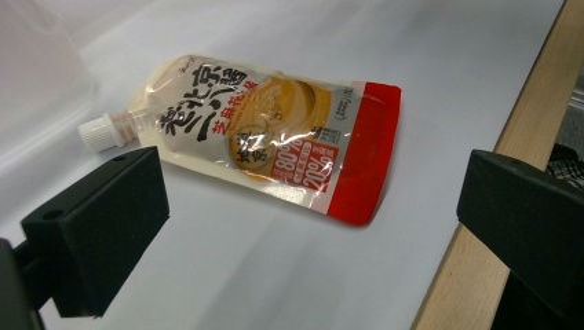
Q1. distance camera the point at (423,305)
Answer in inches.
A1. 5.0 inches

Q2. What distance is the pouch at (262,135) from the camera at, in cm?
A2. 15.6 centimetres

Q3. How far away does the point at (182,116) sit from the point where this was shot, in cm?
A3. 17.2 centimetres

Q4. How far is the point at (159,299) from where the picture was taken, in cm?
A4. 13.1 centimetres

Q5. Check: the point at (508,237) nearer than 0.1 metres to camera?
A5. Yes

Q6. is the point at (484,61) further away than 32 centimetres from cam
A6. No

